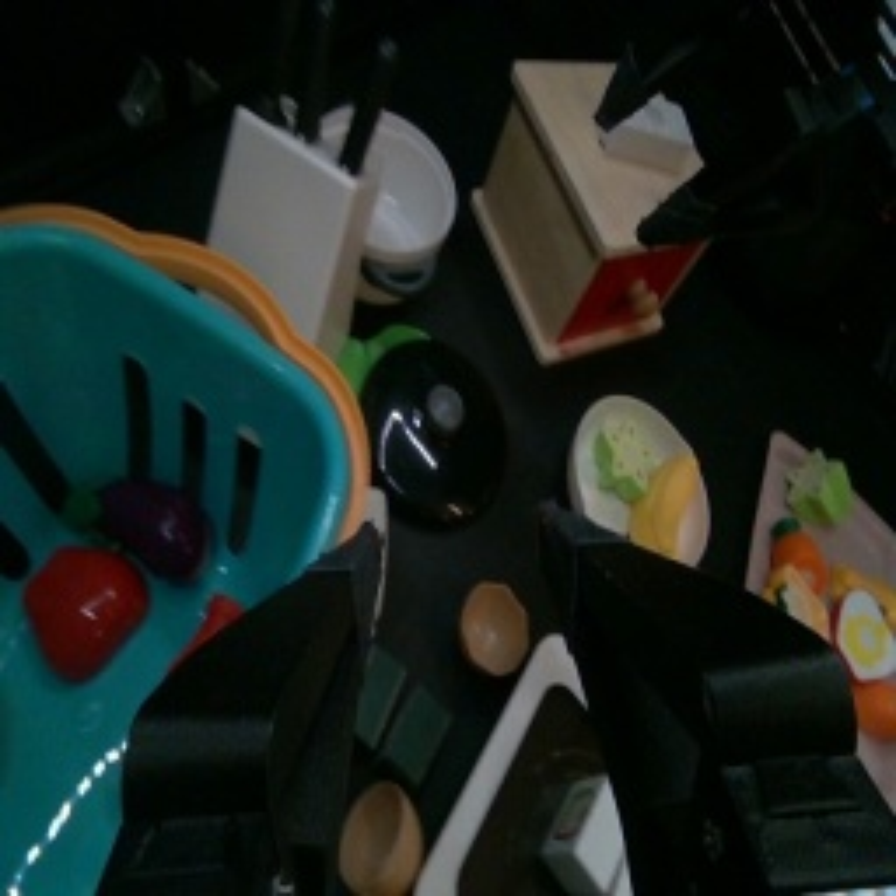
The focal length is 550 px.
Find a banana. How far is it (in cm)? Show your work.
Location: (656, 519)
Edge pixels: (646, 496), (686, 507)
Size in the image = sqrt((686 - 646)^2 + (507 - 496)^2) = 41 px
Actual size ≈ 3.0 cm
Depth = focal length * actual size / size in the image = 550 * 3.0 / 41 = 40.2 cm
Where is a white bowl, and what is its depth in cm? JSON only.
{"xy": [603, 505], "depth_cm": 41.0}
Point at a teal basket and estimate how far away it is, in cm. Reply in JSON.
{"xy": [110, 369], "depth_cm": 25.9}
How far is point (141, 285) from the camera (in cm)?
23.5
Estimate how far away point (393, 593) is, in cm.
34.4
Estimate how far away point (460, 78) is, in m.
0.567
